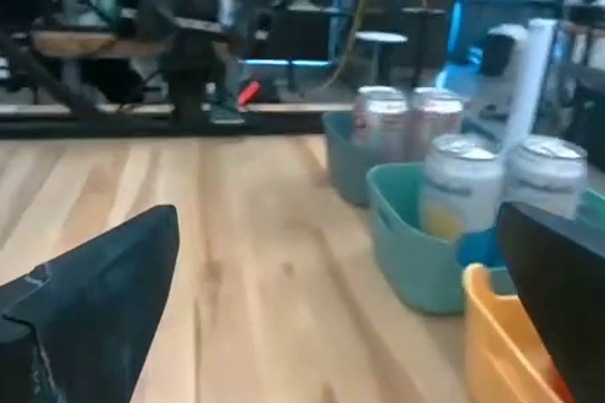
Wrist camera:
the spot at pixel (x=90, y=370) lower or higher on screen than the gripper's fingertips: lower
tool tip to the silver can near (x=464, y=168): 29.1 cm
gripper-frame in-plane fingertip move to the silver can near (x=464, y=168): right: 11.6 cm / down: 9.0 cm
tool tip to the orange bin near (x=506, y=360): 19.4 cm
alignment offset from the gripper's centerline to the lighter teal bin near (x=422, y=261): right: 7.8 cm / down: 14.9 cm
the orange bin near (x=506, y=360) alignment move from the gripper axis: right: 9.6 cm / down: 13.6 cm
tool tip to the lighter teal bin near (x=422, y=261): 26.9 cm
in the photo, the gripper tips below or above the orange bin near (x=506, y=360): above
